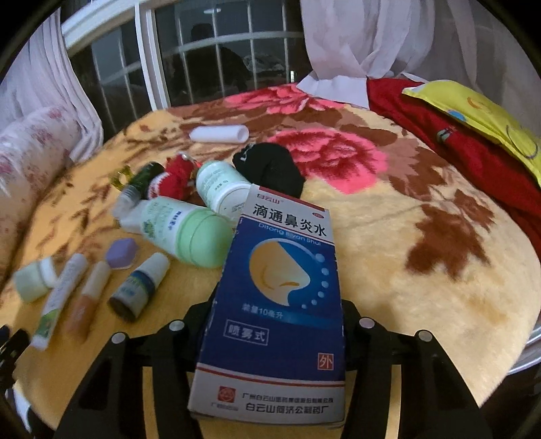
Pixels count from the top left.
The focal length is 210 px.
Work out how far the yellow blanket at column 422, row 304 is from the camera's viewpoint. It's 9.8 centimetres away.
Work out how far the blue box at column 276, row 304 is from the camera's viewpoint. It's 8.0 centimetres away.
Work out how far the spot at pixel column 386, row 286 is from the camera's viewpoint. It's 11.5 centimetres away.
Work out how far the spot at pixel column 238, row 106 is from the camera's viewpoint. It's 44.4 centimetres away.
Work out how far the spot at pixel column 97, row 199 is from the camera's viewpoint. It's 24.0 centimetres away.
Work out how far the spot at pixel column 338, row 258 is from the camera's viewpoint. It's 14.3 centimetres away.
